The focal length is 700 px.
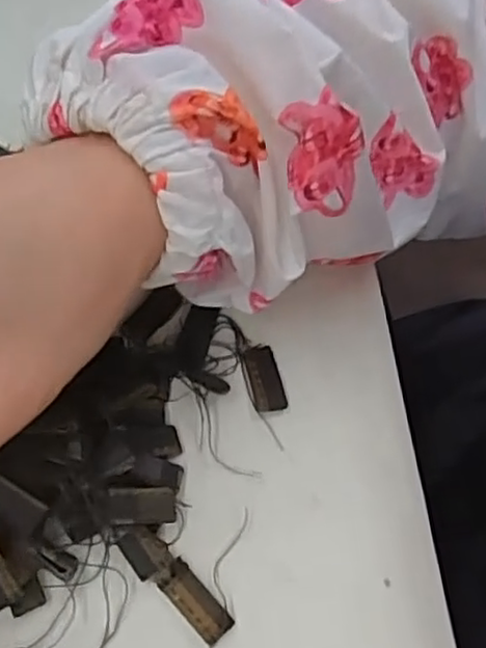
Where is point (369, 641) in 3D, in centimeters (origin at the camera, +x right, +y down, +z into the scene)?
(3.5, 9.0, 19.6)

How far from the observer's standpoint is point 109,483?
0.637 ft

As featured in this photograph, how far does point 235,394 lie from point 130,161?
8.6 cm

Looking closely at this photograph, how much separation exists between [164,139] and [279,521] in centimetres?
11.5

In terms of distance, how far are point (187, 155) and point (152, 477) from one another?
0.311ft

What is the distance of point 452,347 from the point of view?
1.581 ft

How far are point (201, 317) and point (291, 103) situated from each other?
8.1cm

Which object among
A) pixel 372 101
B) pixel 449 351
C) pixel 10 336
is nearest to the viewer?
pixel 10 336

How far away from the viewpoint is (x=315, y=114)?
0.175m

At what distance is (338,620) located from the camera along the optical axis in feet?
0.651

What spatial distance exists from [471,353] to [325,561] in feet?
0.960

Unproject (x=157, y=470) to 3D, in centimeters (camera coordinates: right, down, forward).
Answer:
(-2.6, 4.5, 20.9)

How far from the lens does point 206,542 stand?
7.94 inches

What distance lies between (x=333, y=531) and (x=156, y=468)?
0.057m

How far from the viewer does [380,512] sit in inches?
8.48

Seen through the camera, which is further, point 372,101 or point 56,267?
point 372,101

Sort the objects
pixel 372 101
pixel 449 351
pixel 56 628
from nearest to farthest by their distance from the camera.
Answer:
pixel 56 628, pixel 372 101, pixel 449 351

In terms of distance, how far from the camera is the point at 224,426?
0.222 metres

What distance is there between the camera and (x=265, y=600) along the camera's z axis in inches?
7.81

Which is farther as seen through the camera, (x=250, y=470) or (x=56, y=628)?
(x=250, y=470)

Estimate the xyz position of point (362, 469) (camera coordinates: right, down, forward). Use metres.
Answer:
(0.037, 0.046, 0.222)

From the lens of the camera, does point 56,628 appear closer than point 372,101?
Yes

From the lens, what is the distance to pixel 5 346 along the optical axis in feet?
0.510
